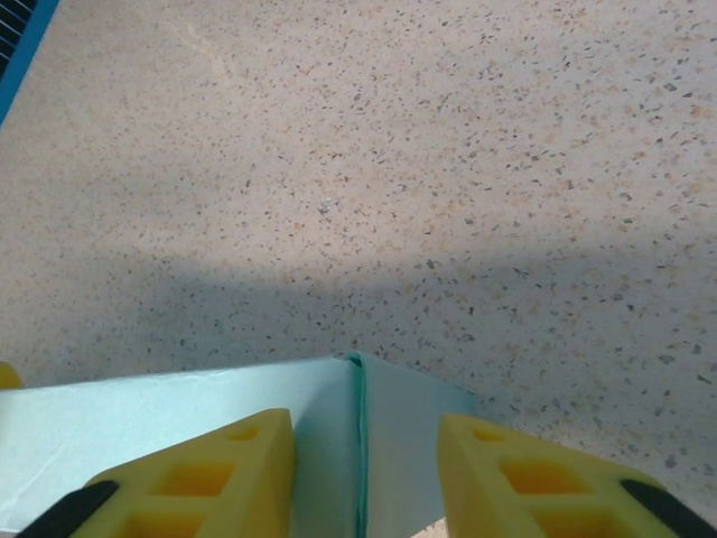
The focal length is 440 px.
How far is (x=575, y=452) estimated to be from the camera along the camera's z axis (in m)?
0.072

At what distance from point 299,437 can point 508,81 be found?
199 millimetres

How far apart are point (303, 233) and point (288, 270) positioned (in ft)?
0.073

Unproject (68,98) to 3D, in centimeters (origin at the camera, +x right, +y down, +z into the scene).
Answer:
(-28.8, -17.4, 42.9)

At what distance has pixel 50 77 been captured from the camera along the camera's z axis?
0.463m

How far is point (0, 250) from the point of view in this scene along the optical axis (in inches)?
15.54

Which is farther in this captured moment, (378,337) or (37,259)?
(37,259)

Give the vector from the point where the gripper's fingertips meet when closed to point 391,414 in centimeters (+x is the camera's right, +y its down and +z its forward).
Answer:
(0.6, -0.2, 0.9)

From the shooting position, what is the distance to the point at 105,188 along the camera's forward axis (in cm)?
34.9

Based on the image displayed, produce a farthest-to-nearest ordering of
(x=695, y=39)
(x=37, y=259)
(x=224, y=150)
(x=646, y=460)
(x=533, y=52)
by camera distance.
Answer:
(x=37, y=259) > (x=224, y=150) > (x=533, y=52) > (x=695, y=39) > (x=646, y=460)

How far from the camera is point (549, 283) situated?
17.9 centimetres

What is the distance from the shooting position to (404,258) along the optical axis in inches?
8.34

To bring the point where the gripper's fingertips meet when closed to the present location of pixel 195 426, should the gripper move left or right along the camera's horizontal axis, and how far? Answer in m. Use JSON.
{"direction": "left", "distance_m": 0.043}

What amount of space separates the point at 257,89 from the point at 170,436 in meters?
0.255

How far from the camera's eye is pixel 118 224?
1.069 ft

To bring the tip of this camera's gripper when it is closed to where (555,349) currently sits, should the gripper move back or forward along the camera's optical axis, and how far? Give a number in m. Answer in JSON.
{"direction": "forward", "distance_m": 0.078}

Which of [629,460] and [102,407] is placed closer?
[102,407]

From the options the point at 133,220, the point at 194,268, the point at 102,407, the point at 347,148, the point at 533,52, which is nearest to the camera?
the point at 102,407

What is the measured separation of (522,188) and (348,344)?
10.8 centimetres

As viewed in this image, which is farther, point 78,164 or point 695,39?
point 78,164

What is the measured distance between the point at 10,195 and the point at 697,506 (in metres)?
0.549

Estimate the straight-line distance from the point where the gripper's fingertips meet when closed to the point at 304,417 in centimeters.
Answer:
1.4

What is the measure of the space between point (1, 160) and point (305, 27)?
1.226 feet

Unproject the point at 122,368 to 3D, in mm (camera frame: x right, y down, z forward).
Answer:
(-151, 60, 276)

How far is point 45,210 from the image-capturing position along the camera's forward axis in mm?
381

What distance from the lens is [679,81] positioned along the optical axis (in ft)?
0.593

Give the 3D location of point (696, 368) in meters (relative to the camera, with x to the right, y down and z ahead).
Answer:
(0.116, 0.033, 0.150)
